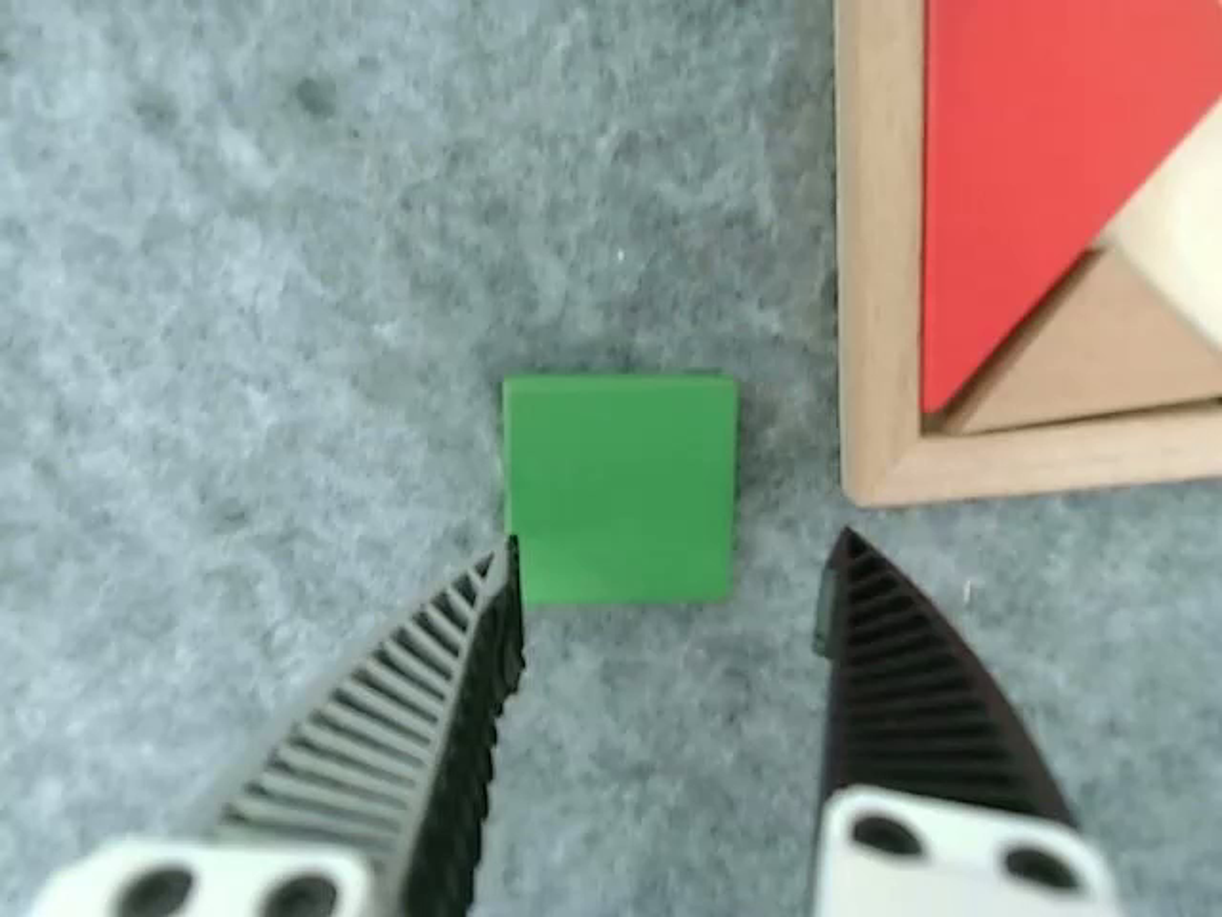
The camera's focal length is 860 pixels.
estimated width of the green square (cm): 3.6
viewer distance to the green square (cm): 13.2
